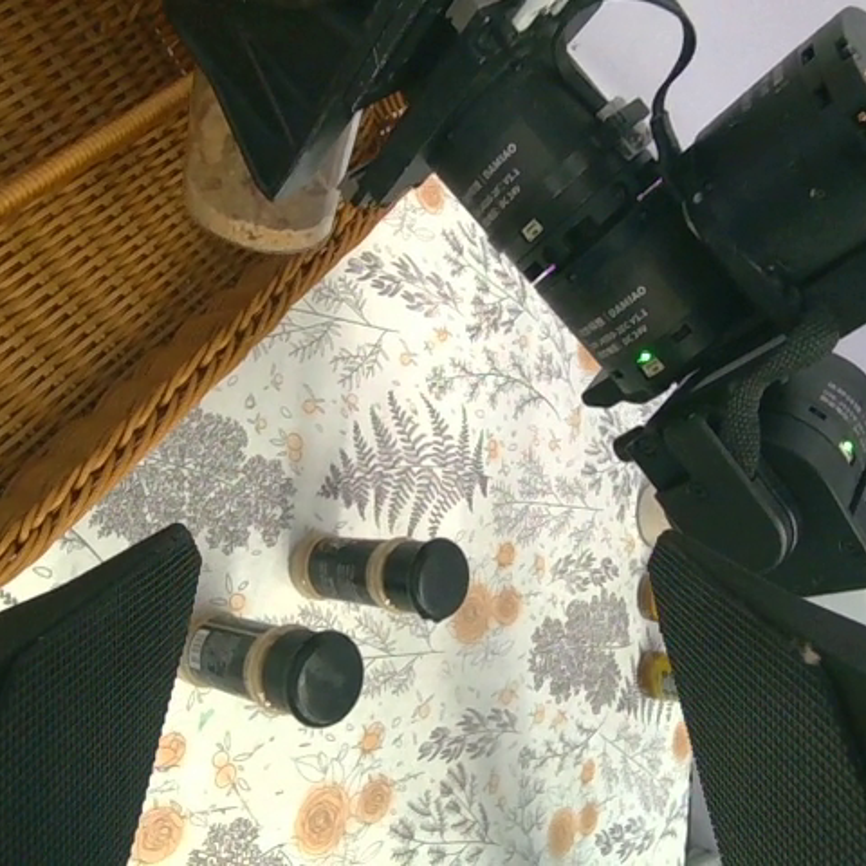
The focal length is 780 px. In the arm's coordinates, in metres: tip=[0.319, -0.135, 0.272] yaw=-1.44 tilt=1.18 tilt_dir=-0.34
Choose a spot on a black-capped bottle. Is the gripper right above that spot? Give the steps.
Black-capped bottle: pixel (403, 576)
Spot straight below the gripper: (24, 525)
Offset right in the image ~ 0.165 m
Offset up in the image ~ -0.026 m
Image right, in the arm's axes = (cos(yaw), sin(yaw)) = (cos(-1.44), sin(-1.44)) = (0.130, -0.991)
Image up, in the arm's axes = (-sin(yaw), cos(yaw)) = (0.991, 0.130)
Move = offset right * image right + offset up * image up = 0.165 * (0.130, -0.991) + (-0.026) * (0.991, 0.130) = (-0.004, -0.167) m
New position = tip + move = (0.319, -0.135) + (-0.004, -0.167) = (0.315, -0.302) m
Distance to move = sqrt((-0.004)**2 + (-0.167)**2) = 0.167 m
Lined up (within 0.02 m)? 0.167 >= 0.02, so no
